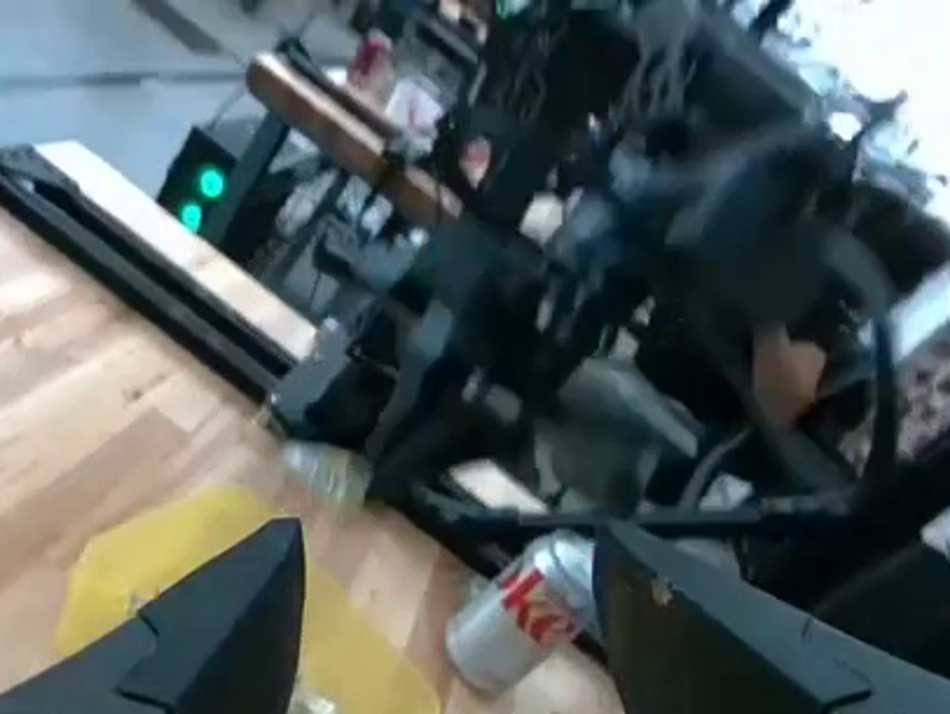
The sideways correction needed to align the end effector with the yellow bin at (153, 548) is six inches left.
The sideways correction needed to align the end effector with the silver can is three inches right.
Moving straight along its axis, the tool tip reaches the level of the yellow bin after eleven inches.
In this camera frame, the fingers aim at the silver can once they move down.
